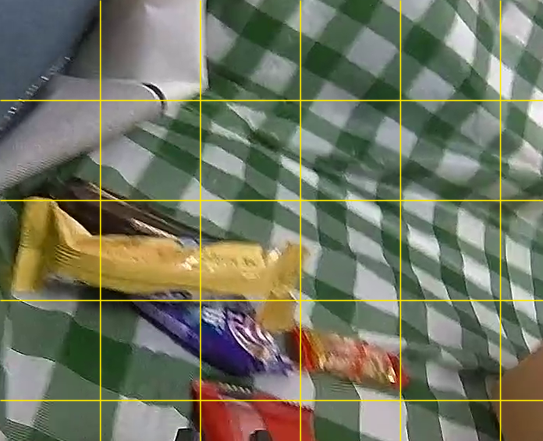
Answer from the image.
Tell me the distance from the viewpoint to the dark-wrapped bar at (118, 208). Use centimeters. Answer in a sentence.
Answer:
I'd estimate 26.0 cm.
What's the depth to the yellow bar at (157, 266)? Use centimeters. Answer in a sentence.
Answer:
The camera is 22.8 cm from the yellow bar at (157, 266).
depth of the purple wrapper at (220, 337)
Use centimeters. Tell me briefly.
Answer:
Around 24.4 cm.
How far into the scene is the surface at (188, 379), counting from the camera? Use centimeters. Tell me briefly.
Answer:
23.5 cm from the camera.
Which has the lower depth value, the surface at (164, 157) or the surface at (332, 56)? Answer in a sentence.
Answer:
The surface at (164, 157) is closer to the camera.
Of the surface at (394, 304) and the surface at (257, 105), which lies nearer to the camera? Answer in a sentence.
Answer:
The closer one is the surface at (394, 304).
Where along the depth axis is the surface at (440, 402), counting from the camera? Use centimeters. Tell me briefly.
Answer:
32.5 cm.
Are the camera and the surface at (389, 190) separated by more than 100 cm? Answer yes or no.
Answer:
No.
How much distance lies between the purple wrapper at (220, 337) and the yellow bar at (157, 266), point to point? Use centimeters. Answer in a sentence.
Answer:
My estimate is 4.2 cm.
